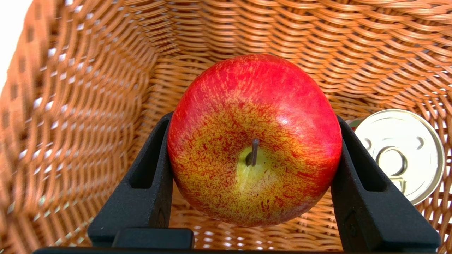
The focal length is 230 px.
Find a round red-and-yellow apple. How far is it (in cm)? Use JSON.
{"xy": [253, 100], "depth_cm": 7.7}
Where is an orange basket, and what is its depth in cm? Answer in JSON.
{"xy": [112, 55], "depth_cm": 14.3}
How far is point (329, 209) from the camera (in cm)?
18.8
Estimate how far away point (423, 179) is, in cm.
15.1
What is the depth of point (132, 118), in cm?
17.2
